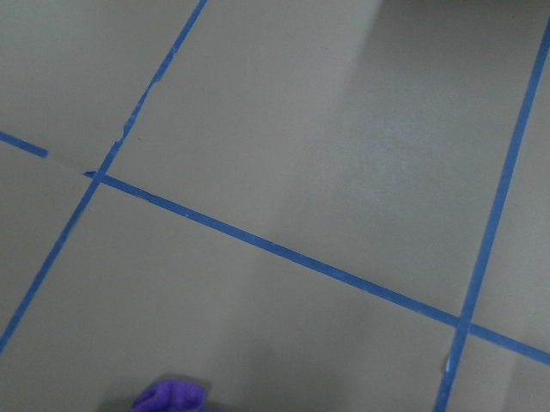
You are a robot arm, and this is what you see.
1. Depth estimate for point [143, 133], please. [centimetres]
It's roughly 45.2cm from the lens.
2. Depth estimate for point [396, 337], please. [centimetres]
It's roughly 36.4cm from the lens.
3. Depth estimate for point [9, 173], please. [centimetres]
It's roughly 44.9cm from the lens.
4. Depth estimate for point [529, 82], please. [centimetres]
It's roughly 43.2cm from the lens.
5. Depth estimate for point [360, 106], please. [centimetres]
It's roughly 44.0cm from the lens.
